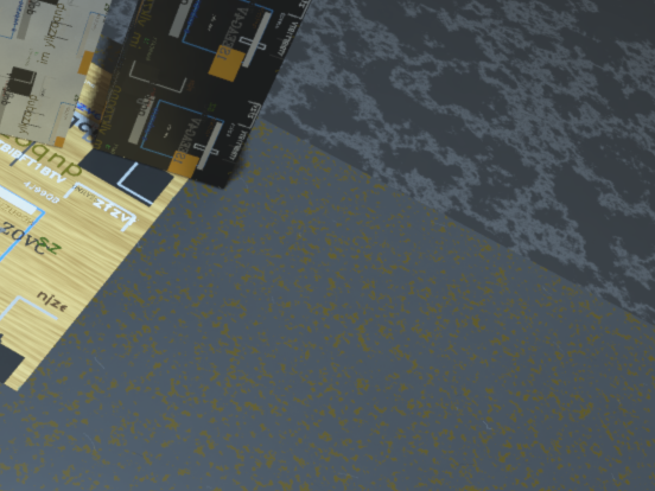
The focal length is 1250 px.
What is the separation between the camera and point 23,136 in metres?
0.657

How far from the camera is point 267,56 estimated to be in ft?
2.057

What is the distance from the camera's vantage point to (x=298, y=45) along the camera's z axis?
7.174 feet

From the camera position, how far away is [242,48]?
2.047ft

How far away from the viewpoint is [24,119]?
0.648 meters

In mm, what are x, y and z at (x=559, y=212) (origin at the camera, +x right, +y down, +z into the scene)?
(401, -56, 2151)

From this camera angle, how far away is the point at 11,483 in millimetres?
522

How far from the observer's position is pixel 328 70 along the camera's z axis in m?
2.171

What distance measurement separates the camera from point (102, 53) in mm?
731

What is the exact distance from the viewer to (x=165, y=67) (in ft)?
2.080

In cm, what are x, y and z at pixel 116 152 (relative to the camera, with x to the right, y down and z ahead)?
(-11.4, -5.0, 67.5)

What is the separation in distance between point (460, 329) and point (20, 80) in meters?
0.269

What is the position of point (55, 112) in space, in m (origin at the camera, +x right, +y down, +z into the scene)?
(-0.140, -0.069, 0.646)

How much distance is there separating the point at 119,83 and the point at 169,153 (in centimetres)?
5.1
